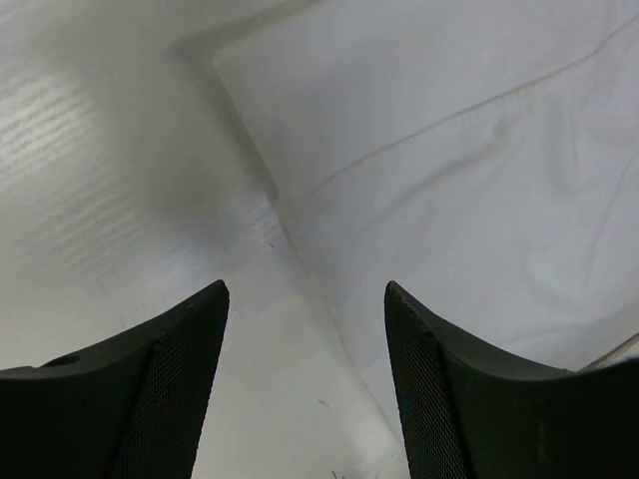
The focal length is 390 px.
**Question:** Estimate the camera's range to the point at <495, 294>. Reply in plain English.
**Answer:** I'd say 26.2 cm.

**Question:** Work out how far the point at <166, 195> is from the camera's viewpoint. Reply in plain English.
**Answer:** The camera is 15.8 cm from the point at <166, 195>.

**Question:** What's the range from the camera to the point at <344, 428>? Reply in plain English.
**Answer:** The point at <344, 428> sits about 27.7 cm away.

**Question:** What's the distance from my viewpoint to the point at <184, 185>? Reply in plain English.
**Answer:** Approximately 15.9 cm.

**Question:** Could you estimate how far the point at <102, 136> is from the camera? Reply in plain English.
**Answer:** Maybe 14.1 cm.

